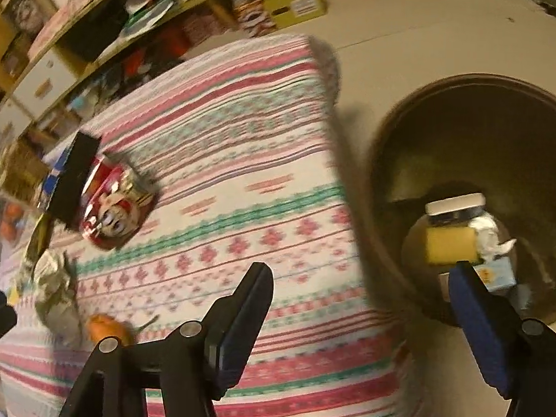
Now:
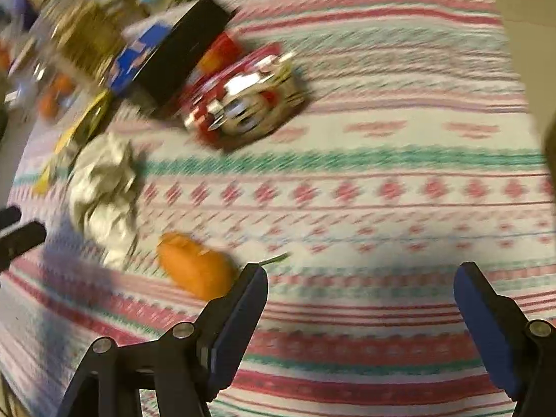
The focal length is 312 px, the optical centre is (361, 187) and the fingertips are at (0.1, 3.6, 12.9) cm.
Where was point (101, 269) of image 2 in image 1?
[63, 351]
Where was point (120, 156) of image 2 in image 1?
[56, 265]
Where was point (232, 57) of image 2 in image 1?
[105, 176]
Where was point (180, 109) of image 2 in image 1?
[79, 225]
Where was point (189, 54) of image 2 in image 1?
[77, 180]
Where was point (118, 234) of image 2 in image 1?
[67, 323]
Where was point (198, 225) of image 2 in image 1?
[110, 306]
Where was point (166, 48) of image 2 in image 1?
[64, 178]
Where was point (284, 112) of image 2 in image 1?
[142, 210]
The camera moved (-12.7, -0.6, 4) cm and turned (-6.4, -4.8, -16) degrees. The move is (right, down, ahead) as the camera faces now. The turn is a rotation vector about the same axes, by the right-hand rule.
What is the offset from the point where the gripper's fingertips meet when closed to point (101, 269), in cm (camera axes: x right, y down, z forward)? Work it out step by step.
Same point in image 1: (63, 351)
Lens distortion: too large to triangulate
Depth by eye ~ 19.3 cm
Right of the camera ~ -22.6 cm
Down from the camera ~ 7.2 cm
From the fingertips = (right, down, depth) - fingertips = (-22.6, 7.2, 19.3) - (0.1, 3.6, 12.9) = (-22.7, 3.6, 6.4) cm
Between the fingers? no
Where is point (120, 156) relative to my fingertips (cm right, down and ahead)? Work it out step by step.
Same point in image 1: (56, 265)
Lens distortion: too large to triangulate
Depth by eye ~ 19.5 cm
Right of the camera ~ -19.6 cm
Down from the camera ~ -2.5 cm
From the fingertips = (right, down, depth) - fingertips = (-19.6, -2.5, 19.5) - (0.1, 3.6, 12.9) = (-19.7, -6.1, 6.6) cm
Between the fingers? no
